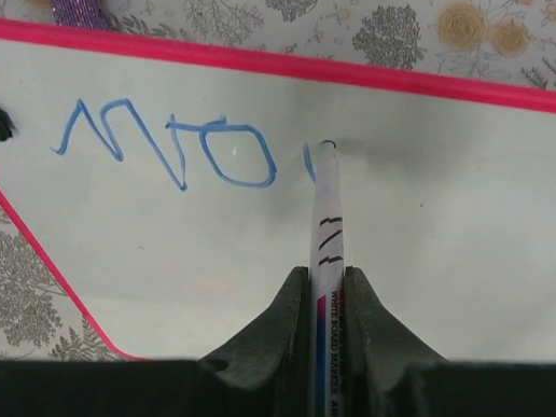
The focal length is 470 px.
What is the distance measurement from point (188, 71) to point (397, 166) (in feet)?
0.270

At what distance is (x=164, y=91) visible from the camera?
170mm

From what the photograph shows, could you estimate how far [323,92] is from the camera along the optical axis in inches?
6.16

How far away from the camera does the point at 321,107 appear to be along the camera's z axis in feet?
0.530

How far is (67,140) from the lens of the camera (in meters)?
0.203

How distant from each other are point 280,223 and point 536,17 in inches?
12.02

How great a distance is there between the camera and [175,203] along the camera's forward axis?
8.66 inches

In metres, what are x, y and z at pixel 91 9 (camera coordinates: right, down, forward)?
(-0.148, -0.159, 0.393)

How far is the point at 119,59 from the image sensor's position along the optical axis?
16.4 cm

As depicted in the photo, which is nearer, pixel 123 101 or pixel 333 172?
pixel 333 172

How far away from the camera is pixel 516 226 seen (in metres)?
0.187

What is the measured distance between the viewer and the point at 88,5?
39.2 cm

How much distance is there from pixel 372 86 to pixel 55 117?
12.5 centimetres

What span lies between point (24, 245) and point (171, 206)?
278mm

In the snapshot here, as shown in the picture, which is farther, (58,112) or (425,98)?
(58,112)

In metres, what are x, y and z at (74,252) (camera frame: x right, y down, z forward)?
(-0.113, 0.025, 0.275)

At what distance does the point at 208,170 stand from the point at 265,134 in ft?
0.114

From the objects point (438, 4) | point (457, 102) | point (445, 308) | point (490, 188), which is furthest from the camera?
point (438, 4)

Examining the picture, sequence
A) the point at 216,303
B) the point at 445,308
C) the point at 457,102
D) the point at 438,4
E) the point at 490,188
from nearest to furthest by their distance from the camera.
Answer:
the point at 457,102
the point at 490,188
the point at 445,308
the point at 216,303
the point at 438,4

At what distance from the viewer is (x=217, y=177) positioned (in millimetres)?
199

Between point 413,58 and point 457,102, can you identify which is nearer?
point 457,102

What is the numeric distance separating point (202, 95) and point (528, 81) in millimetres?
312

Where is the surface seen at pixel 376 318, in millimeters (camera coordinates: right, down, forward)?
(21, 23, 96)
